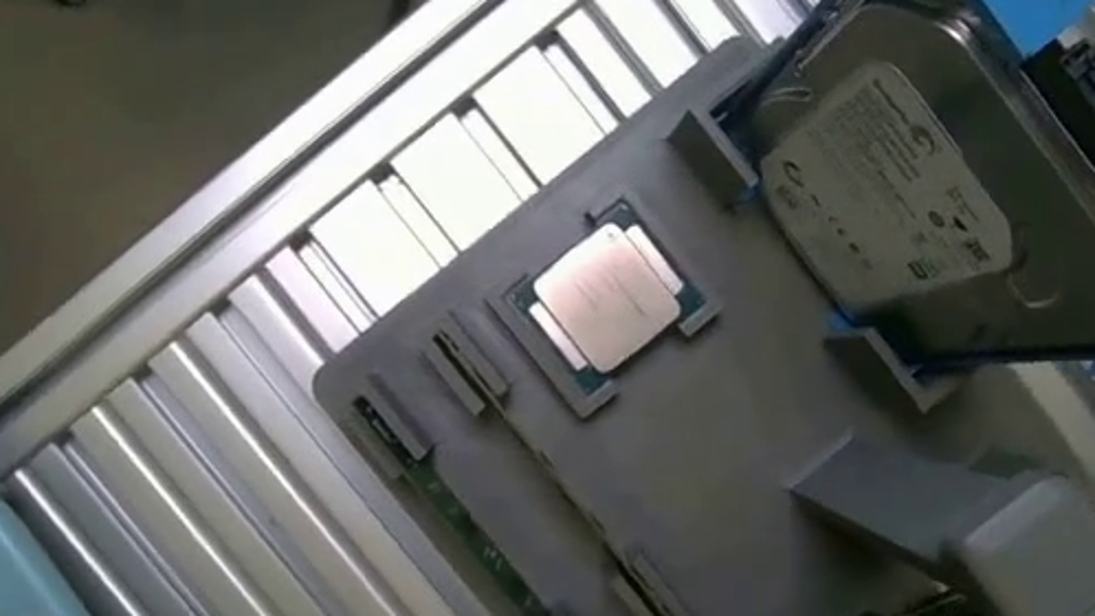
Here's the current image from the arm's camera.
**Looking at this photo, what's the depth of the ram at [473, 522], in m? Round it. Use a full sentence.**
From where the picture was taken, the ram at [473, 522] is about 0.32m away.

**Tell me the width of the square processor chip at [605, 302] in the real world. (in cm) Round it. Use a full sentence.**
The square processor chip at [605, 302] has a width of 5cm.

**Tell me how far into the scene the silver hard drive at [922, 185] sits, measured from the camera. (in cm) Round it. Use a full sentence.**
Seen from the camera, the silver hard drive at [922, 185] lies at a depth of 22cm.

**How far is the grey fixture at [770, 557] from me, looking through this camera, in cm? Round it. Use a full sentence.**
The range from the camera to the grey fixture at [770, 557] is 32cm.

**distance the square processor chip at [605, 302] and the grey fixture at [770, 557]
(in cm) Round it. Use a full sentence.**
The real-world distance between the square processor chip at [605, 302] and the grey fixture at [770, 557] is approximately 11cm.

